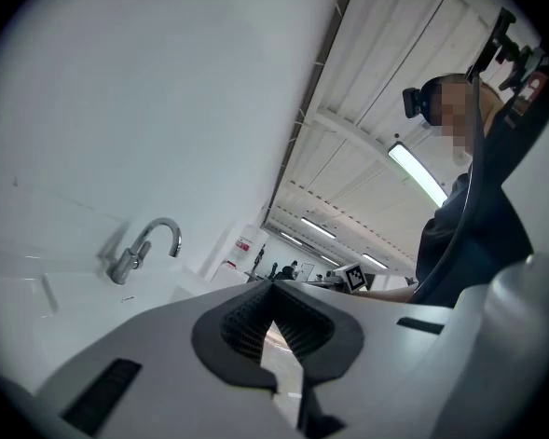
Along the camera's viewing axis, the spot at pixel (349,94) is 1.159 m out.
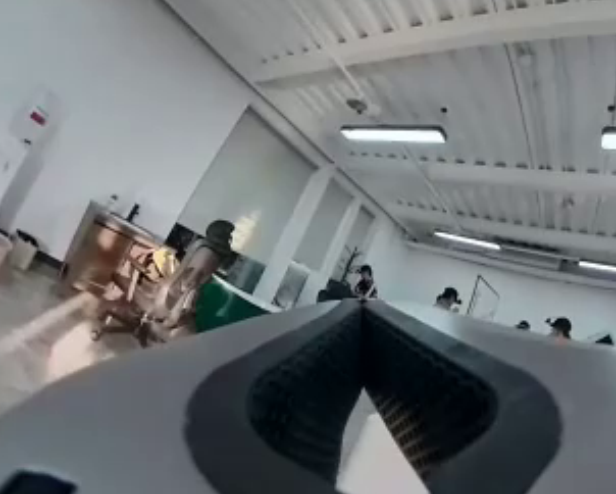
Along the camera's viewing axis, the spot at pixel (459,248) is 4.681 m out.
